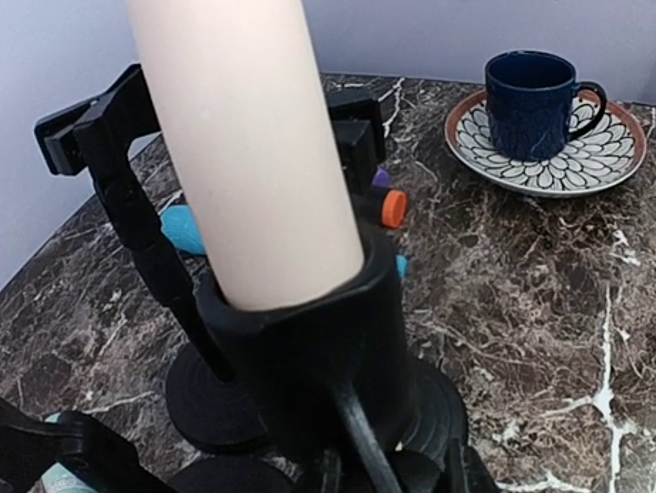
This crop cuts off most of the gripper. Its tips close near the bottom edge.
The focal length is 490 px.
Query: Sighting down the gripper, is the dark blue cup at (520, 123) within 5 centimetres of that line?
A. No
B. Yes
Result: A
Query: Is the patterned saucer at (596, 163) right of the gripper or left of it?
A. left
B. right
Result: B
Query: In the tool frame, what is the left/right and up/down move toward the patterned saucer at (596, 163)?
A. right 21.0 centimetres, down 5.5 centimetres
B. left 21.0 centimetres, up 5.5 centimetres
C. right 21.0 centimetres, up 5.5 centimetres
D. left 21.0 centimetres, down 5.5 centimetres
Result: A
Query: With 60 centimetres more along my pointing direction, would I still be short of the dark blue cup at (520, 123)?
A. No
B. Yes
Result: A
